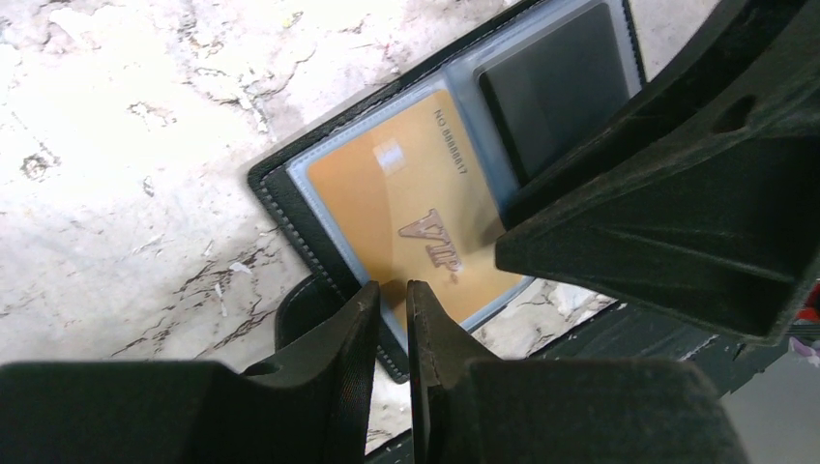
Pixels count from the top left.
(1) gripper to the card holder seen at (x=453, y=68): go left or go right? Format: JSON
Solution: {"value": "right"}
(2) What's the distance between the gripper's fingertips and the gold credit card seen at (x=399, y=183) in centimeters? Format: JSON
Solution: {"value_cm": 3.8}
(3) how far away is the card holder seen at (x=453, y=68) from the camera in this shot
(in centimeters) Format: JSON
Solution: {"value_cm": 13.9}
